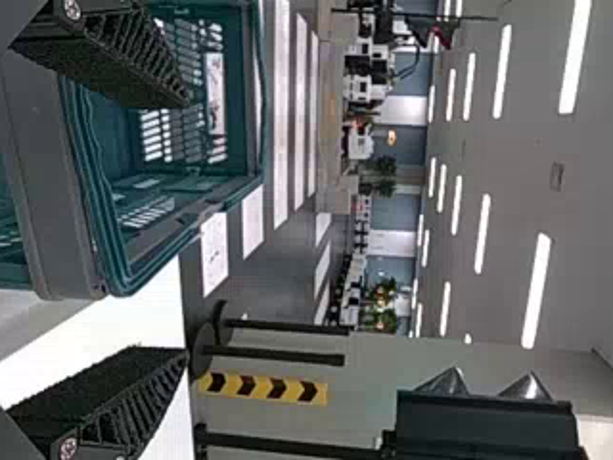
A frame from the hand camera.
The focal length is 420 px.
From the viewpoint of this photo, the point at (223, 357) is 2729 millimeters away.
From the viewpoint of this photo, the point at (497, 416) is 1617 millimeters away.
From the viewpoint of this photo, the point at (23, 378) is 379 millimeters away.
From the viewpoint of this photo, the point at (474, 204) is 6992 millimeters away.
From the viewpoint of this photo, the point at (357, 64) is 8557 millimeters away.
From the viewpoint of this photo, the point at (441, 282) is 9377 millimeters away.
